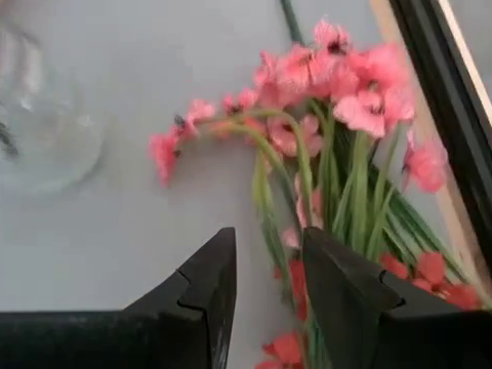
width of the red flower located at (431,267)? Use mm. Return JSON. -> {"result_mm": 14}
